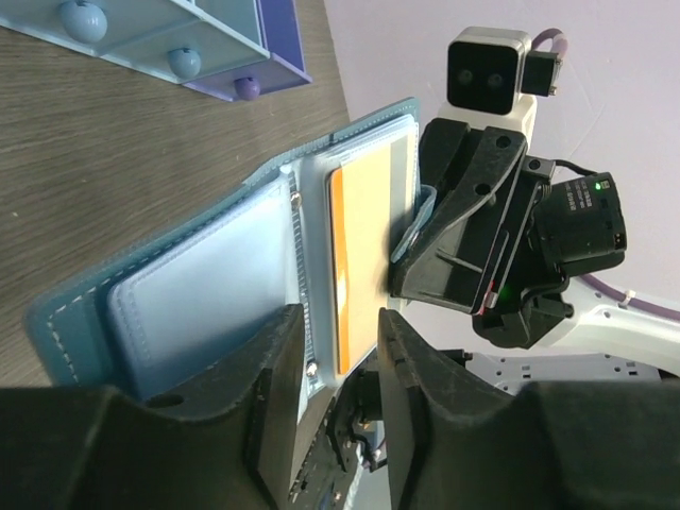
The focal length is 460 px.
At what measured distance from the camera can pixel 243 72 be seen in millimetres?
333

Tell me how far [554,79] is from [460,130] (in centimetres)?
6.3

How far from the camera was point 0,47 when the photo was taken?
213mm

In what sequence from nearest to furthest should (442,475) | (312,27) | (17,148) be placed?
(442,475), (17,148), (312,27)

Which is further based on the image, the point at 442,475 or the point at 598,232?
the point at 598,232

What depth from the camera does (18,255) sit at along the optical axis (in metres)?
0.21

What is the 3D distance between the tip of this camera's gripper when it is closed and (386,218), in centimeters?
4.9

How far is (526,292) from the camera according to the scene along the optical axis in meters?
0.35

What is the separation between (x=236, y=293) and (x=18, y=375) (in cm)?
15.0

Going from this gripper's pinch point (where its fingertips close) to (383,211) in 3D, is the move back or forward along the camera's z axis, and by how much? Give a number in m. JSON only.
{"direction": "forward", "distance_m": 0.027}

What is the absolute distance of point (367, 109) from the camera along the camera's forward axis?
741mm

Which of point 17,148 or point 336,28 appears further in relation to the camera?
point 336,28

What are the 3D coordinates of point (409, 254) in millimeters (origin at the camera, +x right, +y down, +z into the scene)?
(30, 0, 199)

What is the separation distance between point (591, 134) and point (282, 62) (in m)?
0.55

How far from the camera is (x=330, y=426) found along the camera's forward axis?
50.7 centimetres

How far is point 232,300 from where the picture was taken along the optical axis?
0.12 metres

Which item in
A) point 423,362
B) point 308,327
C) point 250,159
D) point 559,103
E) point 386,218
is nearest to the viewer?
point 423,362

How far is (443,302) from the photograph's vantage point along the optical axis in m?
0.23

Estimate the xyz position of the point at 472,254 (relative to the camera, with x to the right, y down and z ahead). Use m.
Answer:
(0.071, 0.000, 0.245)

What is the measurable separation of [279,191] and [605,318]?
0.35 meters

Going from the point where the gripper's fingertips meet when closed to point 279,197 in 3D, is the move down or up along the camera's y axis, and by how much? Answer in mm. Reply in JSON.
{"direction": "up", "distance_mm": 35}

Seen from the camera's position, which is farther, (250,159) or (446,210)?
(250,159)

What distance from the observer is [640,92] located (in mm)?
644

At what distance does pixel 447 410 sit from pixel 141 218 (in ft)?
0.87

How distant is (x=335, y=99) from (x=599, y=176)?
45.0 cm

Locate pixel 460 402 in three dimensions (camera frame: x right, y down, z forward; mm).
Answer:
(19, 23, 70)

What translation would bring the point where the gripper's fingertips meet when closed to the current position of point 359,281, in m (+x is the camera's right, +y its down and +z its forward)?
(0.008, -0.009, 0.022)
